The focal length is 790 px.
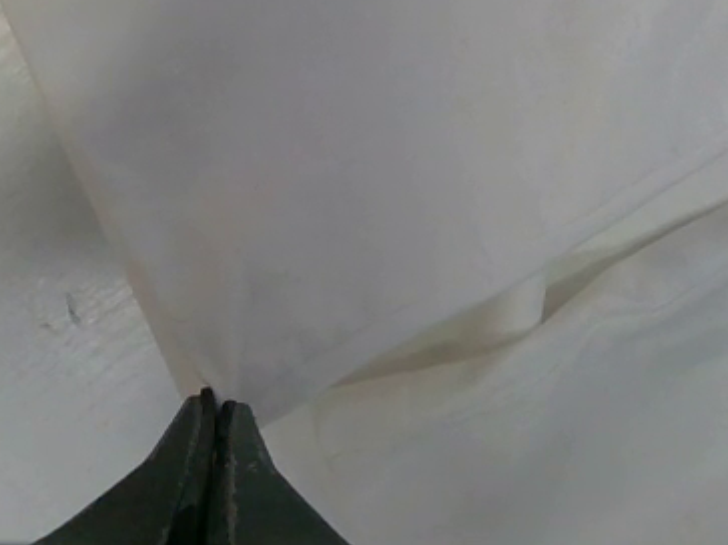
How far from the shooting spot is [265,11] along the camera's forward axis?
17.4 centimetres

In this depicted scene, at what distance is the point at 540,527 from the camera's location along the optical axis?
0.257 meters

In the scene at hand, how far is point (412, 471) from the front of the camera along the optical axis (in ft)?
0.768

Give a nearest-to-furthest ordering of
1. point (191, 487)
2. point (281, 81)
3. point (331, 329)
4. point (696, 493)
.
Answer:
point (191, 487) < point (281, 81) < point (331, 329) < point (696, 493)

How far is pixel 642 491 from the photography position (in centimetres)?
26.2

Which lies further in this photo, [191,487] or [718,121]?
[718,121]

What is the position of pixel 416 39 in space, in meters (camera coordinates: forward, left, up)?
(0.184, -0.011, 0.053)

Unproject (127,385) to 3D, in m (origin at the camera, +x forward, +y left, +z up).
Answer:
(0.200, 0.062, -0.030)

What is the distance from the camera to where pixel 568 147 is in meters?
0.204

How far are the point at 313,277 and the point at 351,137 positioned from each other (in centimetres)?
3.5

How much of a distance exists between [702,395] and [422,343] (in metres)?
0.096

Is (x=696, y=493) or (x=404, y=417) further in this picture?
(x=696, y=493)

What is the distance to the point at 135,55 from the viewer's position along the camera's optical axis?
0.170 metres

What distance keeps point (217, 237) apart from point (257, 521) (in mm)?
111

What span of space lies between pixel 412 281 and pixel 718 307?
0.097m

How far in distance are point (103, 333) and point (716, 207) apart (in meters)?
0.168

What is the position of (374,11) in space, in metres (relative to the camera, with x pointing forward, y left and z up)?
(0.180, -0.002, 0.058)

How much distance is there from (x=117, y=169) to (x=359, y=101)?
2.29 inches

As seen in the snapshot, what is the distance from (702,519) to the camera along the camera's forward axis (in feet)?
0.900

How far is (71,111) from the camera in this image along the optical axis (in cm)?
17.0

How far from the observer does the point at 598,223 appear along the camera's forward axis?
0.706 ft

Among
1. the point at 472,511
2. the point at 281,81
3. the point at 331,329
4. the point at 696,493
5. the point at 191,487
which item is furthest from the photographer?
the point at 696,493

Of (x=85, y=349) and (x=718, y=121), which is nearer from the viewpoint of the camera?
(x=85, y=349)
